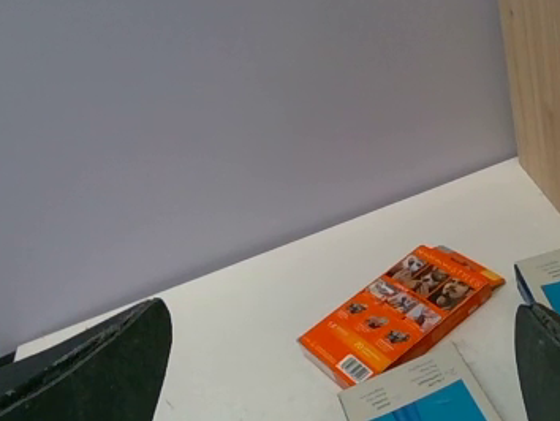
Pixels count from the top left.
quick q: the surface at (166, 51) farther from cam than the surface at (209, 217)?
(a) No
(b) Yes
(a)
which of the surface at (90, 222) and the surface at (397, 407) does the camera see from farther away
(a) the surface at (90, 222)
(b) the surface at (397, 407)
(a)
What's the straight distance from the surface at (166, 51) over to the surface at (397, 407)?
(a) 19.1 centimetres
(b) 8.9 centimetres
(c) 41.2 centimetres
(c)
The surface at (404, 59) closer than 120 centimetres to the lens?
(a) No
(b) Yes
(b)
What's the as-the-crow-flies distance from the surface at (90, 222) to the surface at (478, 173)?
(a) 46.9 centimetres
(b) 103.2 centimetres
(a)
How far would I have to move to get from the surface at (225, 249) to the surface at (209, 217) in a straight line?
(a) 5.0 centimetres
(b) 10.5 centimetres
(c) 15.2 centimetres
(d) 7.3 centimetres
(a)
